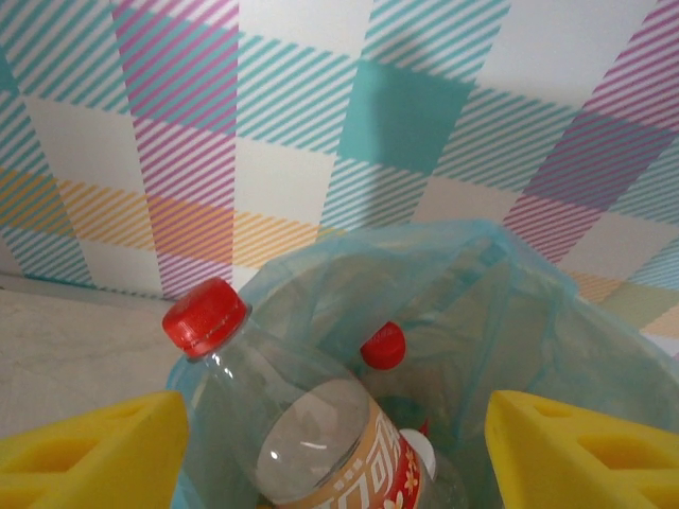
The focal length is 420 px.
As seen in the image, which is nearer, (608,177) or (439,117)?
(439,117)

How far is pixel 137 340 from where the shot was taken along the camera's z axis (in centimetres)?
48.4

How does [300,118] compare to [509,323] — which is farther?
[300,118]

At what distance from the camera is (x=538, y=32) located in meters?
0.279

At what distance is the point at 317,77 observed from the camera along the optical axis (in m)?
0.312

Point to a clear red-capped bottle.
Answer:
(308, 423)

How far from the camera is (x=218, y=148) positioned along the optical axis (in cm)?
36.5

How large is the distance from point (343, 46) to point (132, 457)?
29.2cm

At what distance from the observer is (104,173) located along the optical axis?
1.291 ft

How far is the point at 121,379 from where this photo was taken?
45.3 cm

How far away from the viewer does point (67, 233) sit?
1.513 feet

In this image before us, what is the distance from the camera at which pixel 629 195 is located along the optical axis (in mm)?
377

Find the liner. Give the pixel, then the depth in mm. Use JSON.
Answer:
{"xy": [499, 308], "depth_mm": 266}

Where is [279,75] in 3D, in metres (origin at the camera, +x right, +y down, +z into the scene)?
(-0.041, -0.136, 0.312)

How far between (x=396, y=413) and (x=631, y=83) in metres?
0.306

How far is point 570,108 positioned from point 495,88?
0.205ft

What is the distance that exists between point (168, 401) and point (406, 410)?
0.289m

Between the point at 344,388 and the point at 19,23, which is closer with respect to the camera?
the point at 344,388

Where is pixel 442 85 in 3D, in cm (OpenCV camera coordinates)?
(8.2, -12.8, 31.1)
